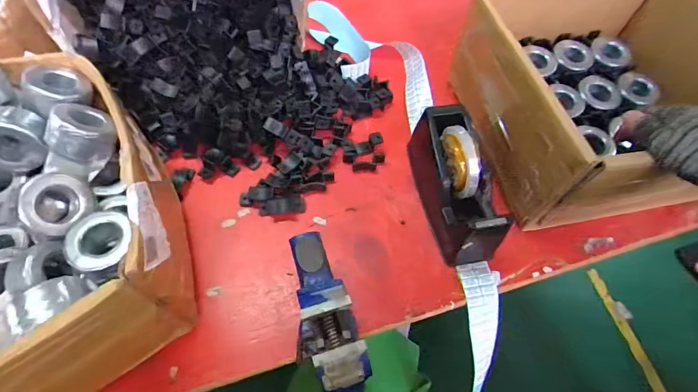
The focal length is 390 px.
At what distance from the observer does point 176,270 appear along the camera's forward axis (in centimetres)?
41.8

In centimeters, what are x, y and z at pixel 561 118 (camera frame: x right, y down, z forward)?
(22.8, -8.4, 41.6)

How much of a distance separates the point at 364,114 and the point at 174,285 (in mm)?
370

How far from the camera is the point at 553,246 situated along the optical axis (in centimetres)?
51.0

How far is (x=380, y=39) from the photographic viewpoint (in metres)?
0.776

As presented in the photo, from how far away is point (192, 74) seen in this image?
1.847 ft

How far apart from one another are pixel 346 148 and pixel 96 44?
14.89 inches

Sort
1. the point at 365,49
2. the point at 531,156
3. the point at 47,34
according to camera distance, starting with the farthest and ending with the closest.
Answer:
the point at 365,49 > the point at 47,34 > the point at 531,156

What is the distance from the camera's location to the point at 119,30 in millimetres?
540

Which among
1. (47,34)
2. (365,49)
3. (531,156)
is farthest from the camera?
(365,49)

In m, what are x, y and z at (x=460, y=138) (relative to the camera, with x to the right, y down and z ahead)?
(0.137, -0.071, 0.479)

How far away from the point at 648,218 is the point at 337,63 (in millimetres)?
507

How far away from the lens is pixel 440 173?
0.502 meters

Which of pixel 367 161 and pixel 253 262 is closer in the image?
pixel 253 262

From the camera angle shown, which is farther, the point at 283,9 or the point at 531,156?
the point at 283,9

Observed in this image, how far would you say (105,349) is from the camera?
14.43 inches

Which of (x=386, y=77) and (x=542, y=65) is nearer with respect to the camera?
(x=542, y=65)

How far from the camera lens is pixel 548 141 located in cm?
43.8

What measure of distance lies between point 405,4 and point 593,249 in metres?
0.566

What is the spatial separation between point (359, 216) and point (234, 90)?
25.3 cm

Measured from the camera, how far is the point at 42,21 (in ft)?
1.679

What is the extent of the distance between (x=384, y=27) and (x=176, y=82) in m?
0.427

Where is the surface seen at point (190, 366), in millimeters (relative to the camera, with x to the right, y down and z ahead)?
(-185, 199, 454)
